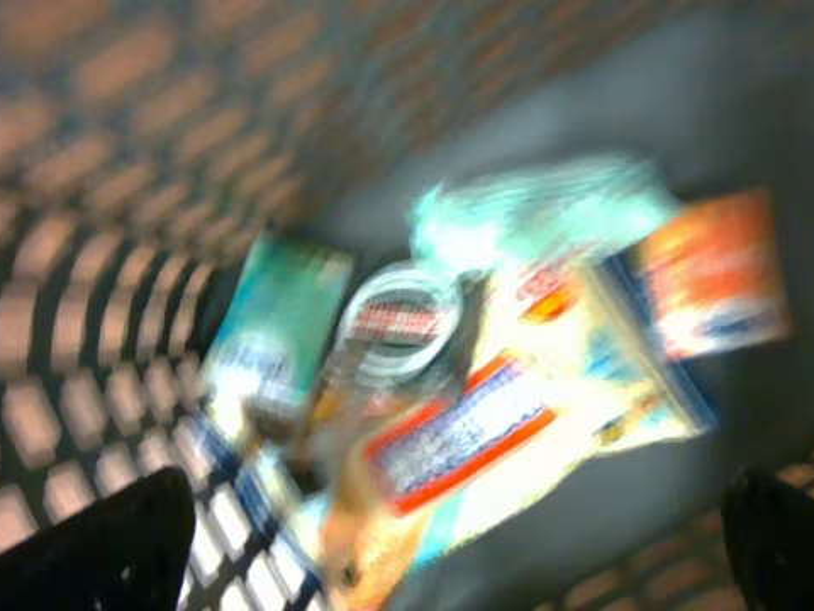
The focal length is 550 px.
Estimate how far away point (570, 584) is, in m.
0.28
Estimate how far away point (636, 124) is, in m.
0.29
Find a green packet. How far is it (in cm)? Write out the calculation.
Pixel: (263, 358)
Opposite edges: (247, 408), (303, 242)
Size in the image = sqrt((303 - 247)**2 + (408 - 242)**2) = 175 px
Actual size ~ 8.8 cm
Depth = focal length * actual size / size in the image = 550 * 8.8 / 175 = 27.7 cm
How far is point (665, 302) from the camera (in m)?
0.28
